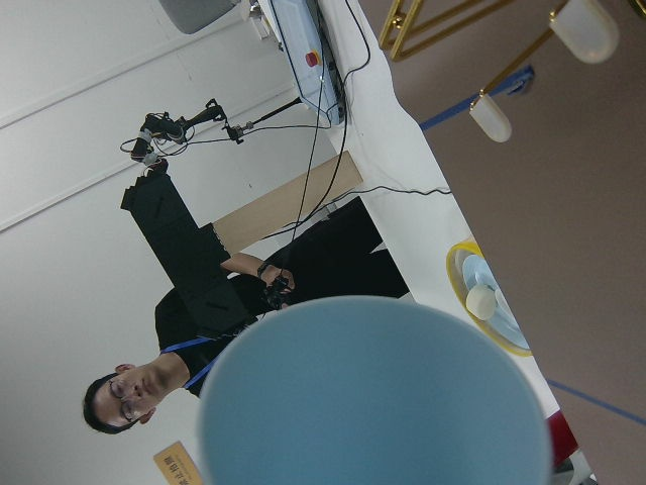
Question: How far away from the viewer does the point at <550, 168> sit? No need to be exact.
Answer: 17 in

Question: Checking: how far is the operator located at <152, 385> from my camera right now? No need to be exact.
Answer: 60 in

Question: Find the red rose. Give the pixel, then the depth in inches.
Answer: red rose not visible

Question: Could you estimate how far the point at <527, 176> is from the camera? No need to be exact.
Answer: 19 in

